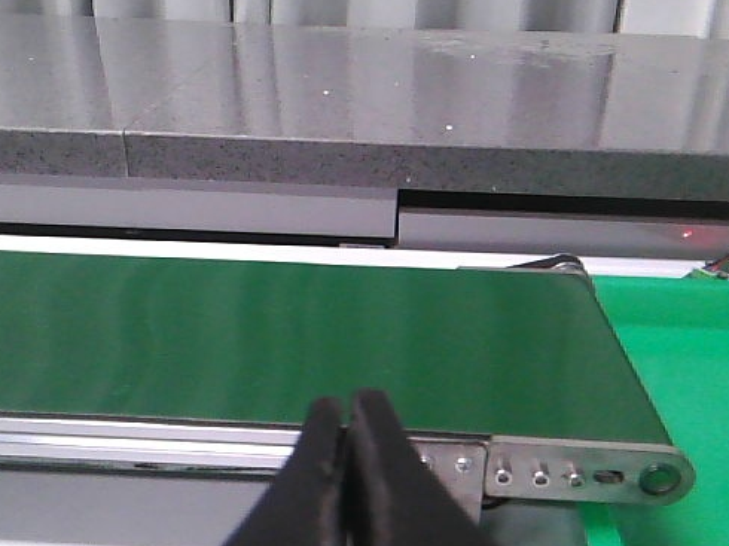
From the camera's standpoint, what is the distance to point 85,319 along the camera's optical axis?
372 mm

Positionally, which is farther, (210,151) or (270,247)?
(270,247)

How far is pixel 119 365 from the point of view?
33.7cm

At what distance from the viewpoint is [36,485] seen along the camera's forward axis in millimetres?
365

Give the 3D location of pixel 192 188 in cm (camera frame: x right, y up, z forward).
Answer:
(-14.4, 7.1, 60.7)

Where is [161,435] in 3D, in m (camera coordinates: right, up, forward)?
(-0.085, -0.067, 0.305)

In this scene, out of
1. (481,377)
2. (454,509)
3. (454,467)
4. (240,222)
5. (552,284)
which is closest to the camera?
(454,509)

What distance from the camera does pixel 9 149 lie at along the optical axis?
585 millimetres

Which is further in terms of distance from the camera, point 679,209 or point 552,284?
point 679,209

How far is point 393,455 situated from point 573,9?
47.84 inches

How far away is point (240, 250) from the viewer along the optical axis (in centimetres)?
61.4

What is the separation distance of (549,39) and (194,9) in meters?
0.559

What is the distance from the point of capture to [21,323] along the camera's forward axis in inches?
14.43

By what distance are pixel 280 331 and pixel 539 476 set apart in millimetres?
142

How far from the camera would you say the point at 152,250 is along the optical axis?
23.84 inches

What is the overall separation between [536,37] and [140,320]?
2.829 feet

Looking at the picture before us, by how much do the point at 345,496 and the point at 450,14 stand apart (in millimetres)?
1222

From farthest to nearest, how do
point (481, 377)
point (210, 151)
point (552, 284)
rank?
point (210, 151)
point (552, 284)
point (481, 377)

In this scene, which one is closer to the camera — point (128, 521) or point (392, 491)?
point (392, 491)

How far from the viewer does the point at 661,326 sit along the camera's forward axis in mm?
515

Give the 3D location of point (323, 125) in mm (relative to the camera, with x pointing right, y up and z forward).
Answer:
(-35, 125, 615)

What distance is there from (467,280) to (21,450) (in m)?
0.245

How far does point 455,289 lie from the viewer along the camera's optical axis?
1.364 ft
